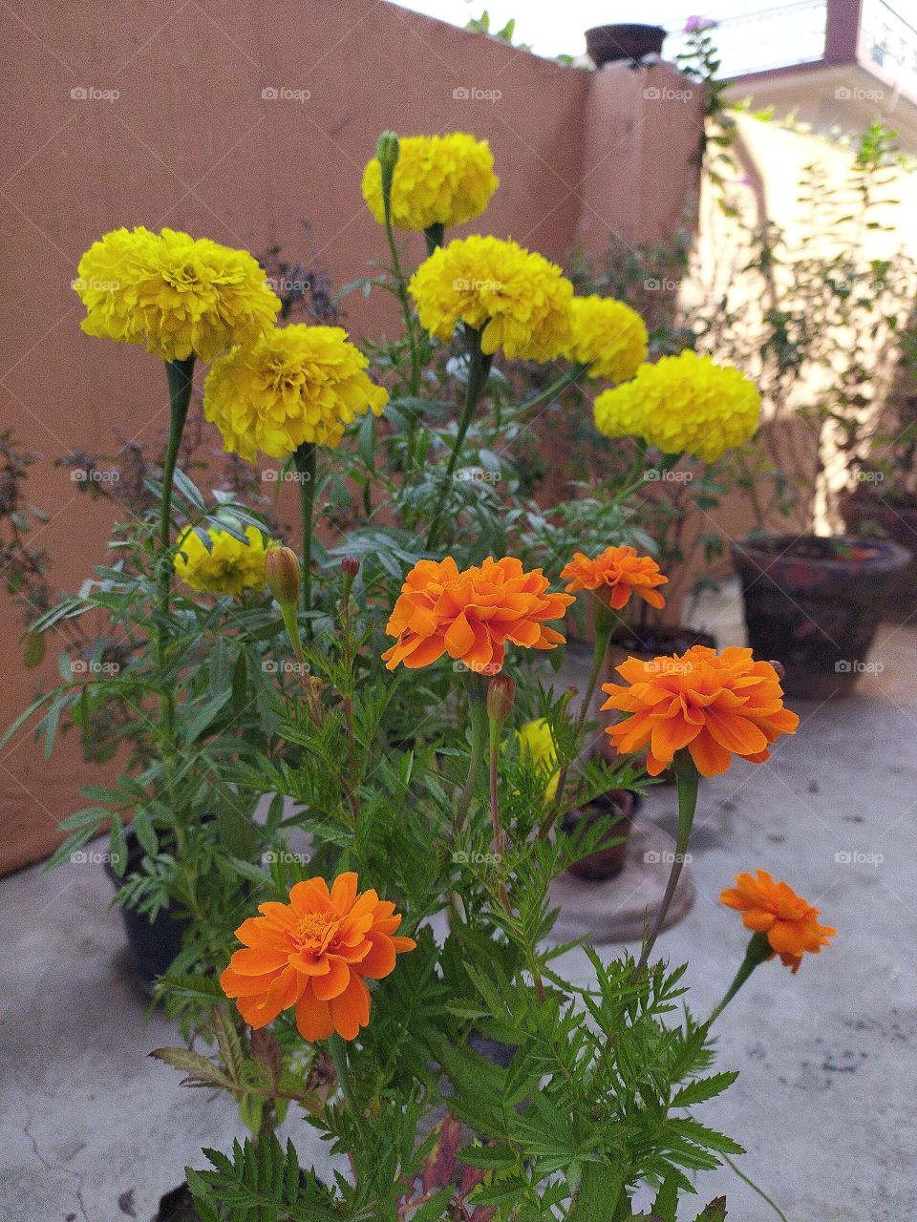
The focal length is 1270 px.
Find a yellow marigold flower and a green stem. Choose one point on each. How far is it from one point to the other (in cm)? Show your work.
Yellow marigold flower: at (174, 292), depth: about 56.1 cm
Green stem: at (587, 702), depth: about 54.0 cm
Difference in the image plane: about 25.5 cm
Depth difference = 56.1 - 54.0 = 2.1 cm
Total distance = sqrt(difference in the image plane^2 + depth difference^2) = sqrt(25.5^2 + 2.1^2) = 25.6 cm
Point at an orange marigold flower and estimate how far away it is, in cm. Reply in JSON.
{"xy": [699, 709], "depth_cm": 43.4}
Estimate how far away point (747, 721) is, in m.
0.44
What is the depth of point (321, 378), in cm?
59.4
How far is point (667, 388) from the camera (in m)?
0.79
